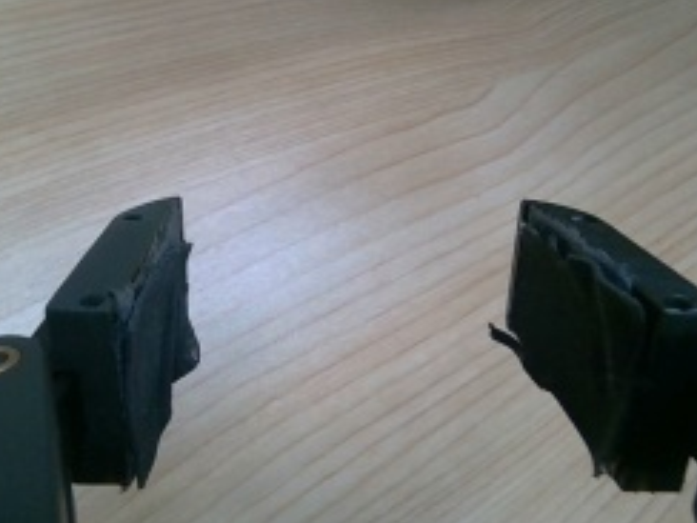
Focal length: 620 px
Operator: What's the distance from my viewpoint to the point at (61, 390)?
Robot: Approximately 67mm
Operator: From this vantage point, how far off is the point at (81, 201)?
Robot: Approximately 139mm
Operator: Give me the range from the camera to the point at (295, 350).
Robot: Approximately 146mm
Operator: camera distance: the point at (189, 427) less than the point at (384, 172)? Yes or no?
Robot: Yes
Operator: Given 40mm, is the point at (621, 335) nearer the camera than that? Yes or no?
Robot: No
Operator: What's the as-the-crow-flies distance from the point at (189, 427) to the point at (338, 35)?
Robot: Approximately 121mm
